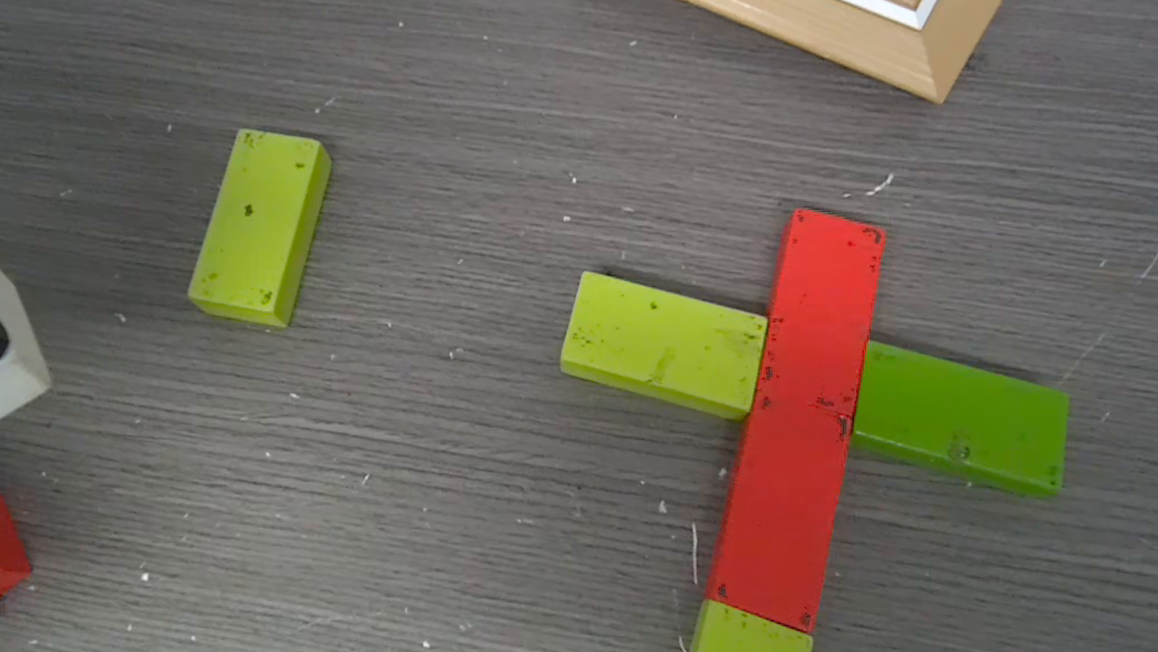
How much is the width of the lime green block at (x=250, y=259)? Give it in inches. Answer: The lime green block at (x=250, y=259): about 1.3 inches.
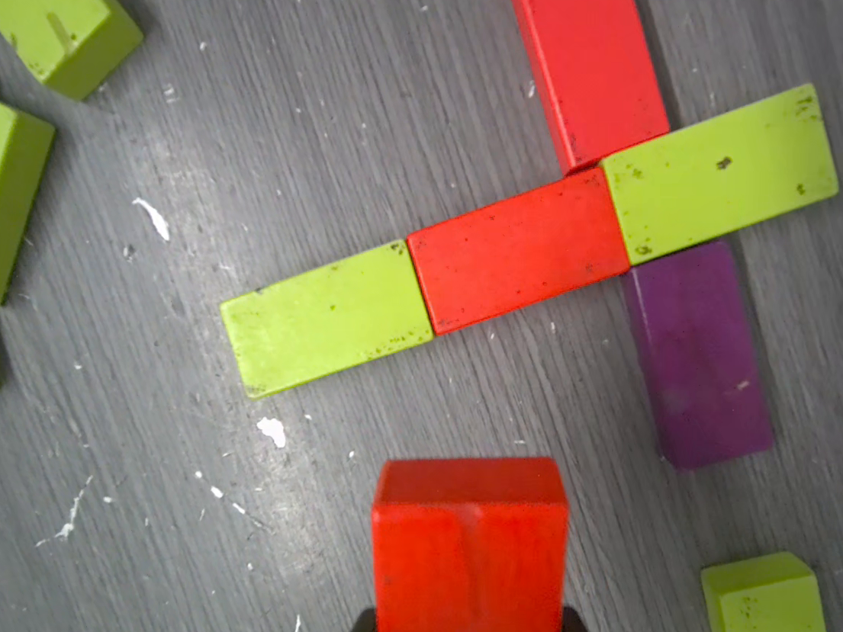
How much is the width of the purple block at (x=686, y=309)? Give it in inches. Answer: The purple block at (x=686, y=309): about 1.2 inches.
